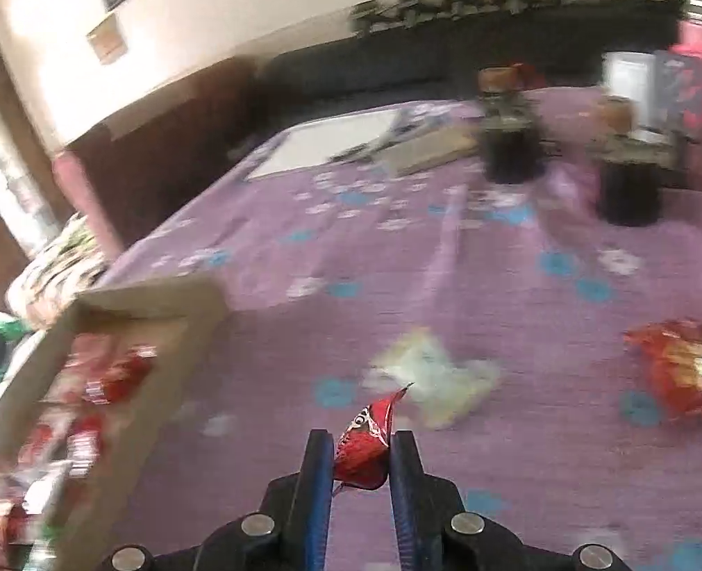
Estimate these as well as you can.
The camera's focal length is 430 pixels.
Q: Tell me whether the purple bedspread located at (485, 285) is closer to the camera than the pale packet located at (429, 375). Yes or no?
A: no
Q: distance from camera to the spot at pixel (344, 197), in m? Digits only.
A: 0.441
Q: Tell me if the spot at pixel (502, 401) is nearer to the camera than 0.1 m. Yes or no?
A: no
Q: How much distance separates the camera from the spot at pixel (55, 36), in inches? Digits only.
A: 77.7
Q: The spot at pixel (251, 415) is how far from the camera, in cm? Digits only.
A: 23.8
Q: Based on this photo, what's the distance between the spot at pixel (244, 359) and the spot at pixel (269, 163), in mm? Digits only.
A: 412
